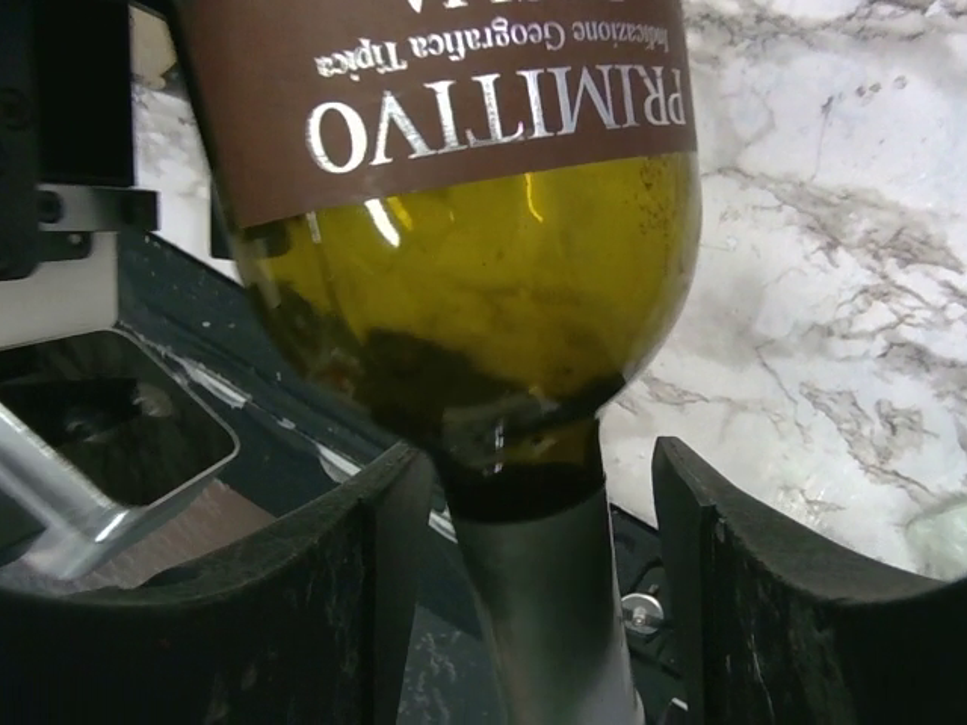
Could you estimate how far the brown label located at column 375, row 98 is from the camera? Round it.
approx. 3 inches
Is the gripper more to the left than the brown label located at column 375, row 98 is? Return a boolean.
false
